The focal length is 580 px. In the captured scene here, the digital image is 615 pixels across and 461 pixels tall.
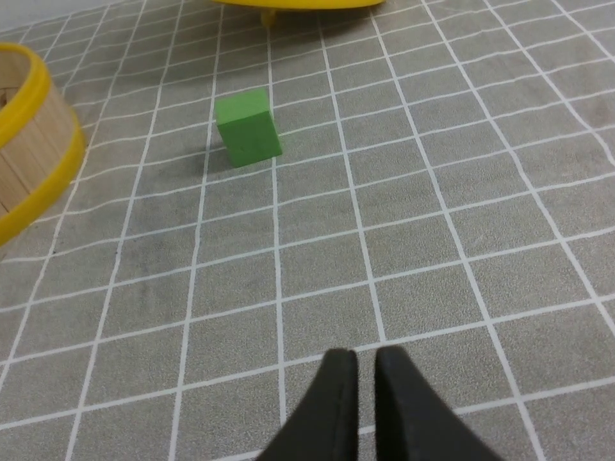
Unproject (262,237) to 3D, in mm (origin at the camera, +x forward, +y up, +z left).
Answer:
(338, -4, 26)

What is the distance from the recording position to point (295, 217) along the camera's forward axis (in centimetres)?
34.5

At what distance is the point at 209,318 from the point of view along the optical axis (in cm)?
29.9

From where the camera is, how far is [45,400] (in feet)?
0.916

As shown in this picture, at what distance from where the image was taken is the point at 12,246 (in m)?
0.376

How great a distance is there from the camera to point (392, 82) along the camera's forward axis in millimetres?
441

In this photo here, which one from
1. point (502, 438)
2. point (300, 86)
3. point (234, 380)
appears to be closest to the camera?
point (502, 438)

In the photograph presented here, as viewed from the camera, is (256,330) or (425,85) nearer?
(256,330)

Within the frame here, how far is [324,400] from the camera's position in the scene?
94 millimetres

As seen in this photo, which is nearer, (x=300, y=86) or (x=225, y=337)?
(x=225, y=337)

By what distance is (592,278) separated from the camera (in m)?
0.267

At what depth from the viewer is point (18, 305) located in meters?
0.333

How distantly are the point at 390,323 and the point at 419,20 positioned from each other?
1.118ft

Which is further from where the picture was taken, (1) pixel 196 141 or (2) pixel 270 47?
(2) pixel 270 47

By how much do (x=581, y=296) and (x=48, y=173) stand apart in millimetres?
340

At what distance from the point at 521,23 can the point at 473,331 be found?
321 millimetres

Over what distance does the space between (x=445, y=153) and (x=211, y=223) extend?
15.2cm

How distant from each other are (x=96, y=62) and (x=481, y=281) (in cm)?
46.3

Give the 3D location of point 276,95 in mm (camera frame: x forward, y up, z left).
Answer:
(464, 108, 25)

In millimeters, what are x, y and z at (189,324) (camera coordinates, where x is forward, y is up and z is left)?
(298, -48, 60)

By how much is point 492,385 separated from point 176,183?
0.250 metres

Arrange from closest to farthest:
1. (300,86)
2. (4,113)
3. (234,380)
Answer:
(234,380), (4,113), (300,86)

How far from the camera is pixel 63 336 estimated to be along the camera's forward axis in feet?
1.015
